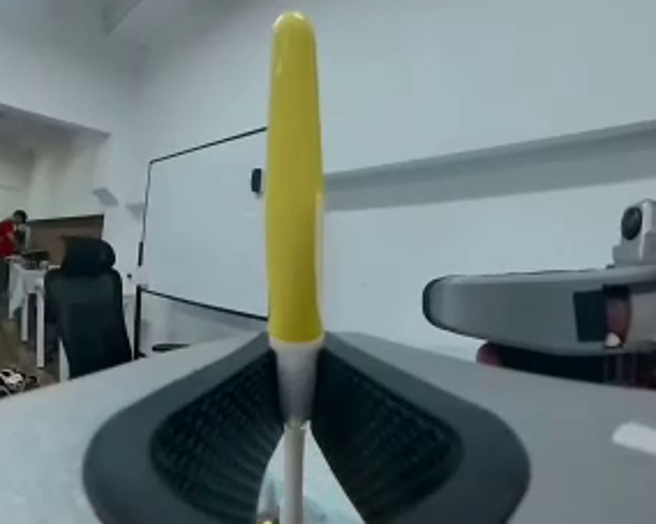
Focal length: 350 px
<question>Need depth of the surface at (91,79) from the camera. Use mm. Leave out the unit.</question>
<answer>2453</answer>
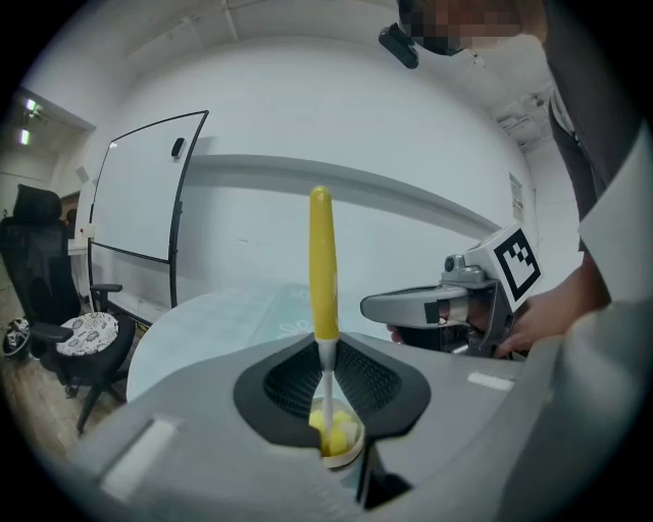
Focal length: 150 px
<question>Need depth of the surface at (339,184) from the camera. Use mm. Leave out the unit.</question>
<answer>1006</answer>
